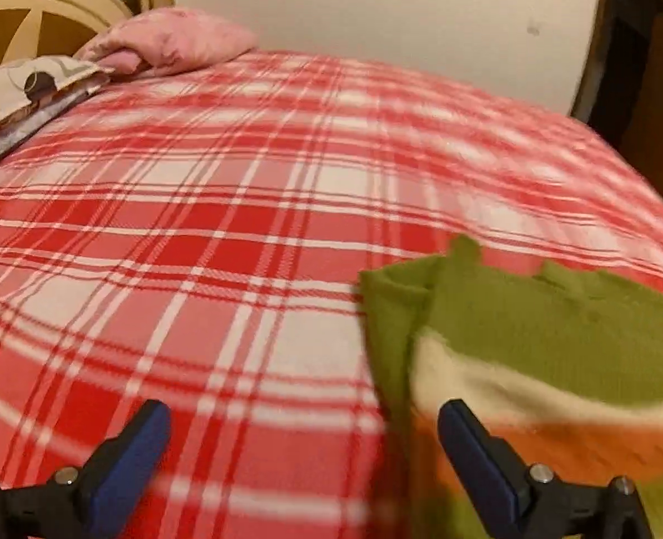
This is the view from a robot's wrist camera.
- From the camera, how far is the pink pillow at 169,40, in cm? Return JSON.
- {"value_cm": 62.9}
- From the camera, how far is point 432,434, in cm? Return JSON.
- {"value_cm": 12.2}
- From the camera, how far is the red plaid bed cover at 202,262, in cm? Return JSON.
- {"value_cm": 20.5}
- From the camera, how far is the small knitted garment at 563,329, in cm? Return JSON.
- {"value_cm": 18.9}
